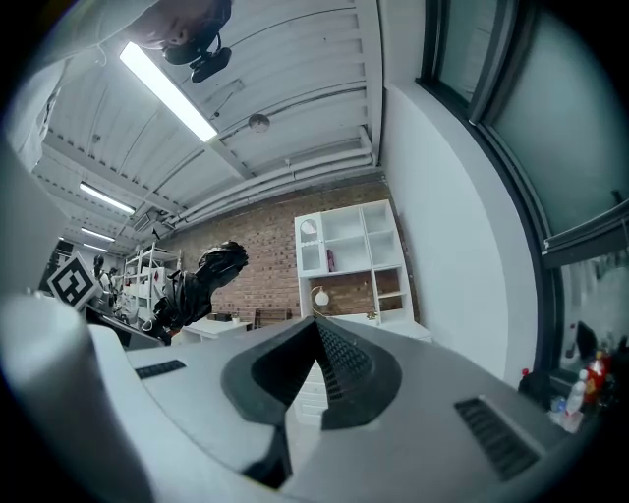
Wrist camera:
(1) Is the umbrella at pixel column 196, row 279 further away from the camera than pixel column 362, row 278? (yes/no)
Solution: no
(2) From the camera's point of view, is pixel column 200, row 211 or pixel column 382, row 158 farther away?
Solution: Comparing pixel column 382, row 158 with pixel column 200, row 211, the object at greater depth is pixel column 200, row 211.
(3) How much distance separates the camera from pixel column 344, row 202?
Solution: From the viewpoint of this photo, pixel column 344, row 202 is 1.88 m away.
(4) Depth-wise, which is further back, pixel column 399, row 139 or pixel column 368, row 174?
Solution: Of the two, pixel column 399, row 139 and pixel column 368, row 174, the farther is pixel column 368, row 174.
(5) how far away is pixel column 381, row 193 from the camera in this shot
Solution: The z-distance from the camera to pixel column 381, row 193 is 1.78 m.
(6) How much is the distance from pixel column 382, row 158 to the umbrella at pixel column 196, row 279?
Solution: The 3D distance between pixel column 382, row 158 and the umbrella at pixel column 196, row 279 comes to 2.24 m.
